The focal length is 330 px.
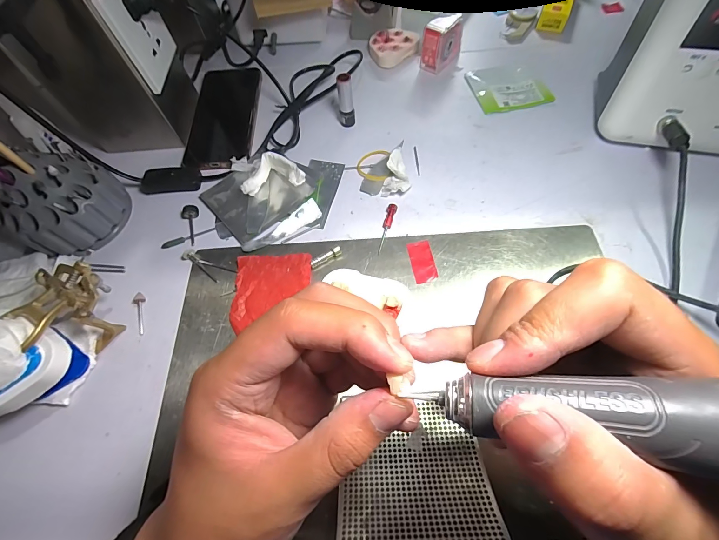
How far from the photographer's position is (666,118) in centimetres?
32.2

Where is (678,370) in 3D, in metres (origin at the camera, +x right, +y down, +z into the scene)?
(0.100, 0.032, 0.102)

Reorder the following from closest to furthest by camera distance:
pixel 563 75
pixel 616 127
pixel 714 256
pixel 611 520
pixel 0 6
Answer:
1. pixel 611 520
2. pixel 0 6
3. pixel 714 256
4. pixel 616 127
5. pixel 563 75

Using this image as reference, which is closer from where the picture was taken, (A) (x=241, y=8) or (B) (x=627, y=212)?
(B) (x=627, y=212)

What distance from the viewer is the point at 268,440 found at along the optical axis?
0.134 m

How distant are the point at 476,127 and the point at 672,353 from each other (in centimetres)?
35.4

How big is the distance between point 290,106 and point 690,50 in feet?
1.286

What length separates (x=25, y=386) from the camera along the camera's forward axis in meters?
0.236

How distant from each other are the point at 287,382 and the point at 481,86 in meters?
0.438

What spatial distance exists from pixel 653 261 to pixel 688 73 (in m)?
0.171

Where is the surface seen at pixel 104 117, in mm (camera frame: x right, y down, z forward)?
(-282, -168, 361)

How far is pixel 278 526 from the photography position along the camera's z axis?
121 millimetres

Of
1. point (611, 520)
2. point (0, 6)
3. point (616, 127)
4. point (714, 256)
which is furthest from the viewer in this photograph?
point (616, 127)

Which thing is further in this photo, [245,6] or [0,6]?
[245,6]

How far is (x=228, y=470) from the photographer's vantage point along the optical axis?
0.125 metres

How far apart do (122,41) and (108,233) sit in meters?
0.182

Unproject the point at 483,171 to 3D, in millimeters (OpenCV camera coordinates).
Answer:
(138, -110, 363)

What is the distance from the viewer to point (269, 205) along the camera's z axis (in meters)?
0.353

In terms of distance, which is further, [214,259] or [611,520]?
[214,259]

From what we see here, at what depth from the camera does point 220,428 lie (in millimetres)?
126

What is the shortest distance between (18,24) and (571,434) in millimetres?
415

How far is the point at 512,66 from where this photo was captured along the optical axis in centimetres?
43.7

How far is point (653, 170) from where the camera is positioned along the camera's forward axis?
0.346 meters
